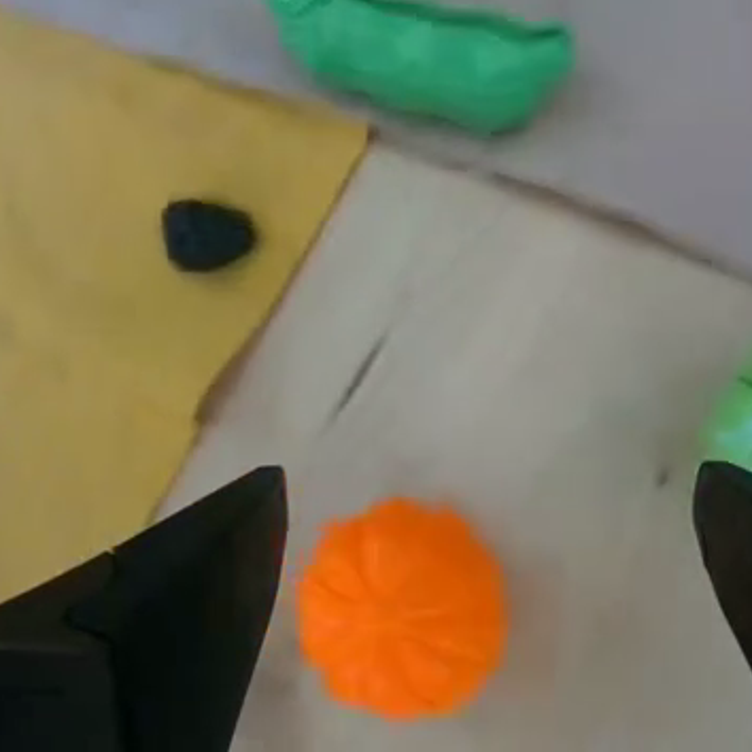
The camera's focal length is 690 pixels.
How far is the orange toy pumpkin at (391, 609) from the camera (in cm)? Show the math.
Physical size ≈ 4.7 cm
Endpoints: (300, 619), (503, 597)
Size in pixels = √((503 - 300)² + (619 - 597)²) = 204 px
Distance = focal length · physical size / size in pixels = 690 · 4.7 / 204 = 15.9 cm
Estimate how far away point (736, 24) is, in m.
0.20
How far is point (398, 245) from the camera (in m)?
0.20
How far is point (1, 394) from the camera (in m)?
0.22
